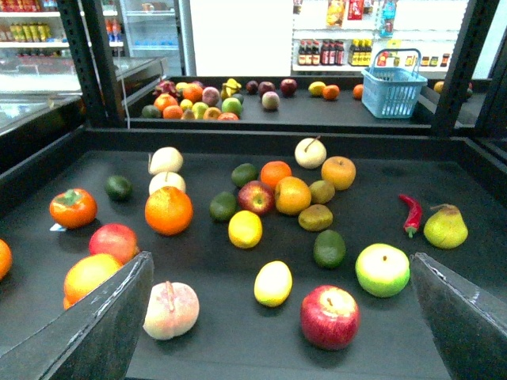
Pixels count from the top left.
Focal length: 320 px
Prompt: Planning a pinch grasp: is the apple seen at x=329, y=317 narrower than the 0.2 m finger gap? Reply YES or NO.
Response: YES

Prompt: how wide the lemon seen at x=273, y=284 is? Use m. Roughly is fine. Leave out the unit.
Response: 0.06

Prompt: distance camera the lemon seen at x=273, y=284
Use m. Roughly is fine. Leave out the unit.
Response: 0.51

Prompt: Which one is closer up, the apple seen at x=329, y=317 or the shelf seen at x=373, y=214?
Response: apple

